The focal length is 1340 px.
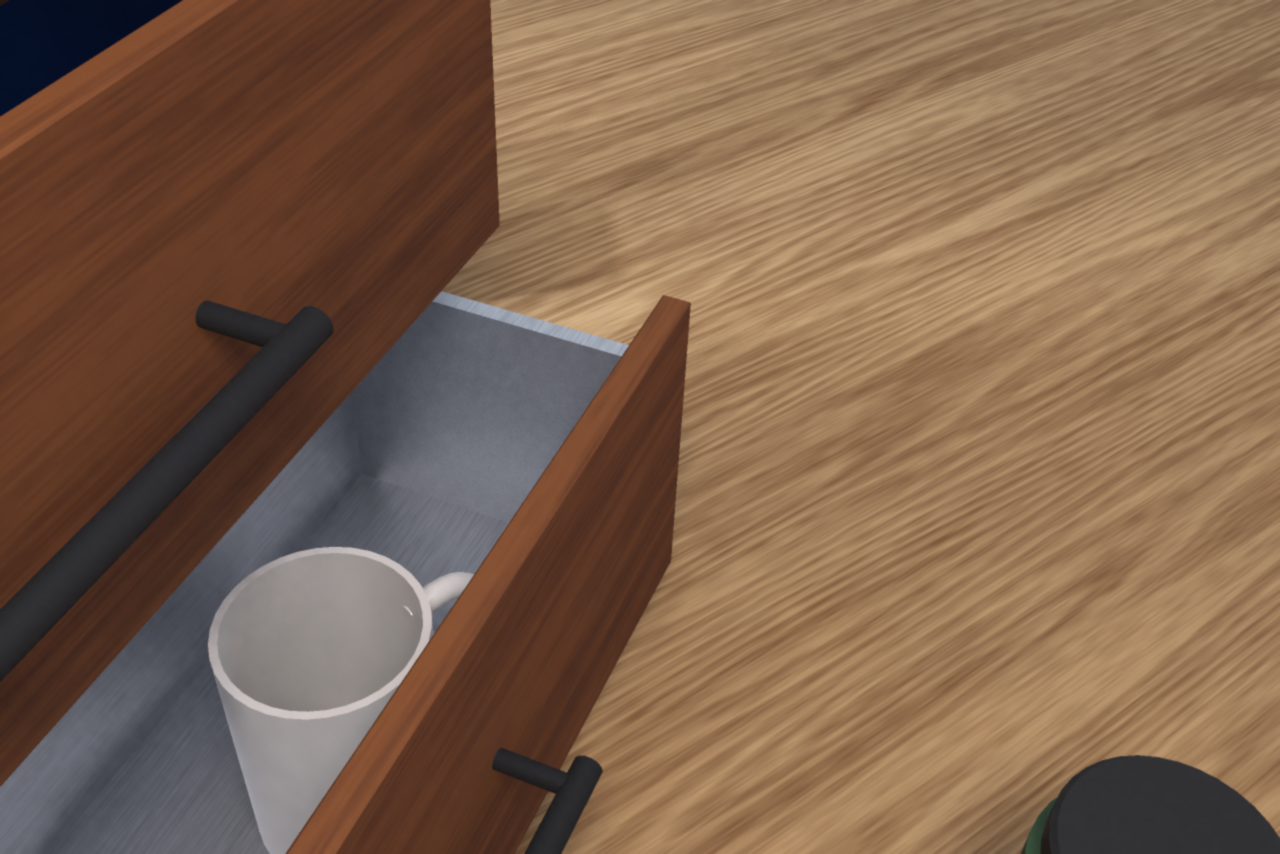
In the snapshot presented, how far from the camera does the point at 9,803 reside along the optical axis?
48.1cm

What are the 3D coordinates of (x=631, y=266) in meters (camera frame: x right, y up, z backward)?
(-0.005, 0.099, -0.828)

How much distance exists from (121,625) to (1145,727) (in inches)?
16.93

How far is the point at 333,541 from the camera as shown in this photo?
63.7 centimetres

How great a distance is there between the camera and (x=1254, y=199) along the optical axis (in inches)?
35.89

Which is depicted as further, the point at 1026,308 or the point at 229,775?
the point at 1026,308

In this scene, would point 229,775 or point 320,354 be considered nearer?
point 320,354

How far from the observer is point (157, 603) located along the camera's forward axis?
0.392 m

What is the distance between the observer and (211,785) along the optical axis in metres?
0.538

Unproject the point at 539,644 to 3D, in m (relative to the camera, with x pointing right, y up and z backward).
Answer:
(-0.035, -0.077, -0.472)

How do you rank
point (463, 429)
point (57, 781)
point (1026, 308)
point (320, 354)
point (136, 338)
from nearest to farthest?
point (136, 338), point (320, 354), point (57, 781), point (463, 429), point (1026, 308)

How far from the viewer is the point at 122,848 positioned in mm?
516

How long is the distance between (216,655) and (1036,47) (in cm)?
85.7

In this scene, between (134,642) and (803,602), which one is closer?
(134,642)

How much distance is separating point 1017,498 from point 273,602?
385mm

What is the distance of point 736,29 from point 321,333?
2.566ft

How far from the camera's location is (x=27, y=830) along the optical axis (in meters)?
0.495

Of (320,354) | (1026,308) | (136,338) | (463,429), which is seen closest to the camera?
(136,338)

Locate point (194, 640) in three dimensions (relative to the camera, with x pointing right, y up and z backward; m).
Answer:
(-0.189, -0.090, -0.567)

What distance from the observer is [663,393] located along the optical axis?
1.750ft

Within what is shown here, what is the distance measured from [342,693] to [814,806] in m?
0.199

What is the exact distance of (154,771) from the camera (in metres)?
0.542

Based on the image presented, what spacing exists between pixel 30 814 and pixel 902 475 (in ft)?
1.419
